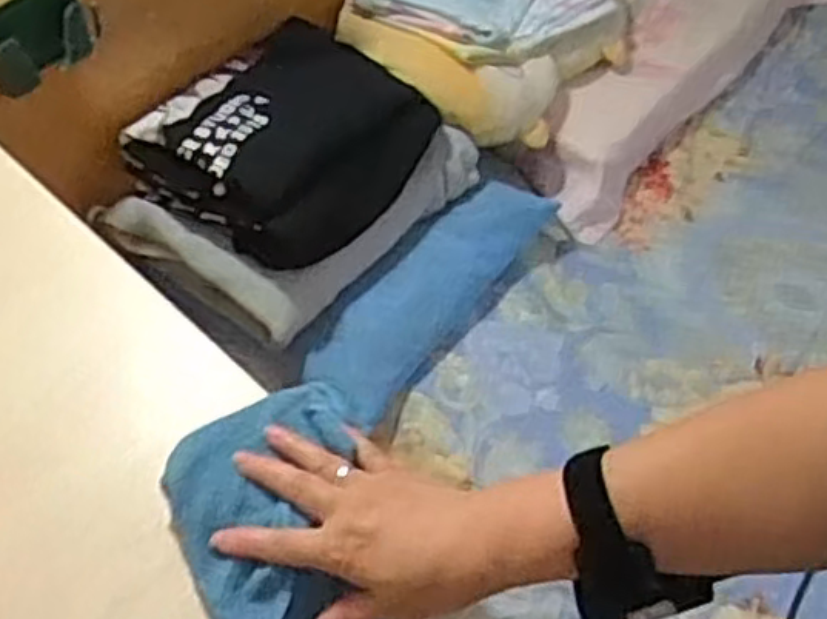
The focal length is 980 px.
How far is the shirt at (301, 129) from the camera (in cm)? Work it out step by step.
Endpoints: (190, 83), (385, 213)
Physical size ≈ 25.3 cm
Size in pixels = √((385 − 190)² + (213 − 83)²) = 234 px
Depth = focal length × physical size ÷ size in pixels = 980 × 25.3 ÷ 234 = 106.0 cm
